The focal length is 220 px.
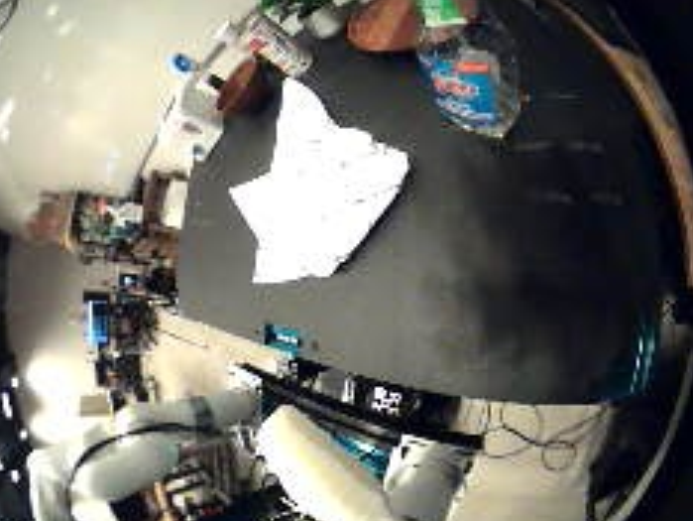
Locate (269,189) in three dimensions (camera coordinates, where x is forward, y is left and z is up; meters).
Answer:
(0.409, 0.144, 0.140)

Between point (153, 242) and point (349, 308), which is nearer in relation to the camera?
point (349, 308)

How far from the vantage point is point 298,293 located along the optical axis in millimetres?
362

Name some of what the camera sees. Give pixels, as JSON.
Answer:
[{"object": "black tabletop", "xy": [521, 293]}]

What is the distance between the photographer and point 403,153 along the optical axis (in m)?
0.263

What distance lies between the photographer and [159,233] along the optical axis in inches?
46.52

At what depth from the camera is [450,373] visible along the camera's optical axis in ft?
0.755

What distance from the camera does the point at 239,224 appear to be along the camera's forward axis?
483mm

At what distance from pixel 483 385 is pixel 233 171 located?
26.43 inches

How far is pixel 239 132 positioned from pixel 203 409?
731 millimetres

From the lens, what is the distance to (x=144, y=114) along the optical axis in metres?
0.748

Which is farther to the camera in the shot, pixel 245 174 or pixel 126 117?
pixel 126 117

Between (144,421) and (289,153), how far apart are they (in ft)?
1.876

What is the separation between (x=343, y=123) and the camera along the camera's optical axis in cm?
36.2

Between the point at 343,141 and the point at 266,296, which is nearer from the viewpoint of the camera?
the point at 343,141

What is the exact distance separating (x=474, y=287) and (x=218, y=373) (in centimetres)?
219.0

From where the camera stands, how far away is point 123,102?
2.024 ft

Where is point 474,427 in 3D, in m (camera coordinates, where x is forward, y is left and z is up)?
(0.830, -0.633, -0.740)
